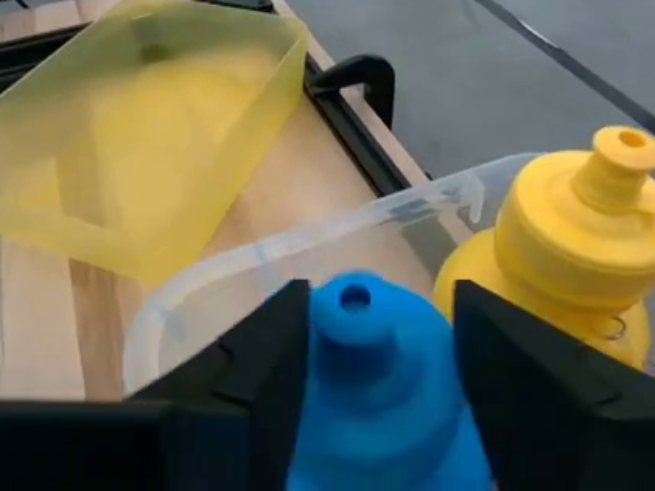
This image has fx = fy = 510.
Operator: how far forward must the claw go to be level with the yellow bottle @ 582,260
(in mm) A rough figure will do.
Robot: 20
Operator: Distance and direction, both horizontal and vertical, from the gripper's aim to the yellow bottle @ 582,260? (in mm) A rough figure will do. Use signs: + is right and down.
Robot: [+52, +0]
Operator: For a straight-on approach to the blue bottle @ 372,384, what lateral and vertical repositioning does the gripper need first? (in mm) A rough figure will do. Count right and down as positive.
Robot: [-3, +7]
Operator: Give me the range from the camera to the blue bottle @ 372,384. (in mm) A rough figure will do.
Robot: 95
